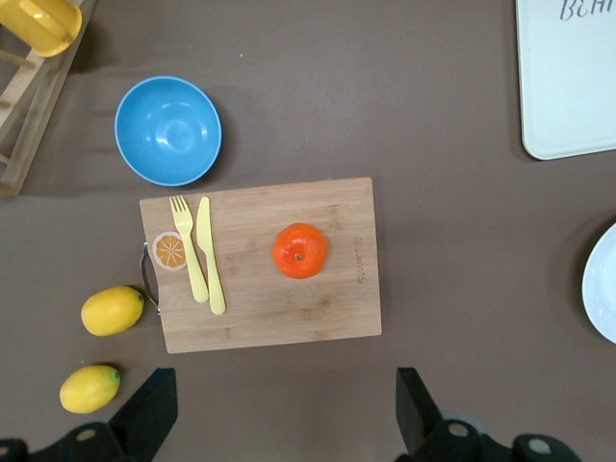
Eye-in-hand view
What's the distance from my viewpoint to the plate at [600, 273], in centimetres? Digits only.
54.4
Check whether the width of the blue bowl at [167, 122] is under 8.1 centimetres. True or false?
false
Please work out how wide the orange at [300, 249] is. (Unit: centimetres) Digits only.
7.1
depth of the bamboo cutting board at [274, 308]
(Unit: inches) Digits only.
21.8
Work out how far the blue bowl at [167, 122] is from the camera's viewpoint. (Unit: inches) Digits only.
19.9
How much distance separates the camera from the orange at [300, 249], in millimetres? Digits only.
480
